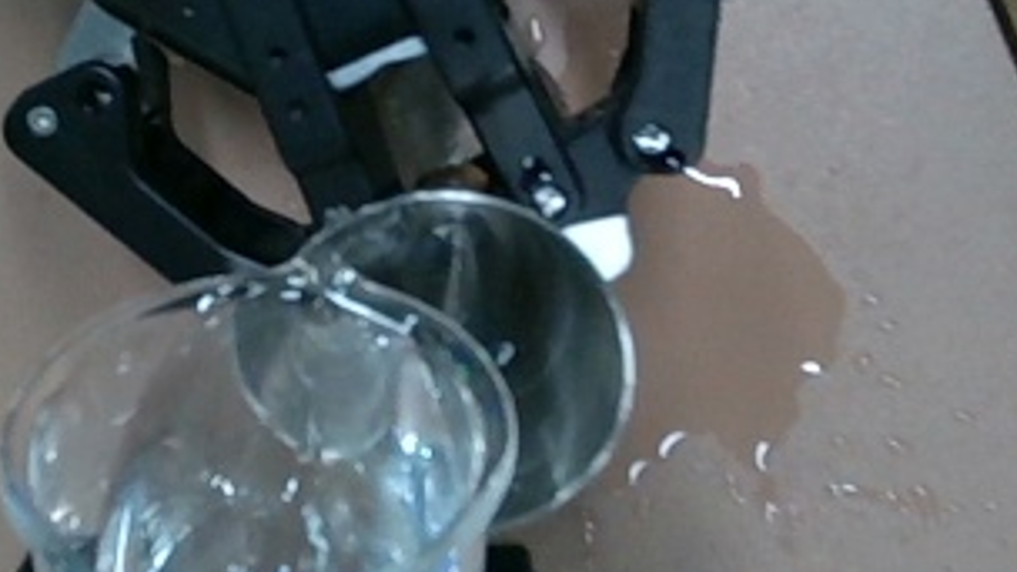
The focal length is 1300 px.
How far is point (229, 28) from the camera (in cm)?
16.8
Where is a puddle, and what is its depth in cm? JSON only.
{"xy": [754, 306], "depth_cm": 27.0}
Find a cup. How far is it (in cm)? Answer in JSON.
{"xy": [523, 339], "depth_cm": 16.9}
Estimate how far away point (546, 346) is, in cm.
16.9
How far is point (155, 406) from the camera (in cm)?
14.9
